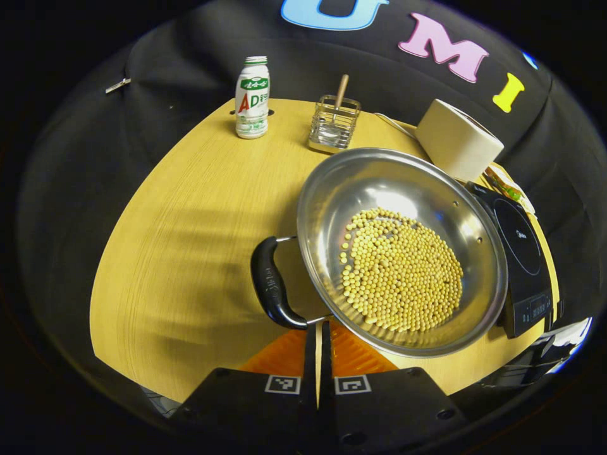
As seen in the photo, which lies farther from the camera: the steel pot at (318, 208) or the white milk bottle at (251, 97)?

white milk bottle

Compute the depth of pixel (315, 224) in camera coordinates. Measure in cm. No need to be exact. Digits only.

21

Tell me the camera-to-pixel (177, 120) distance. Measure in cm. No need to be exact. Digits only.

50

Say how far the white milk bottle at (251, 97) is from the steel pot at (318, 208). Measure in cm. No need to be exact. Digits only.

26

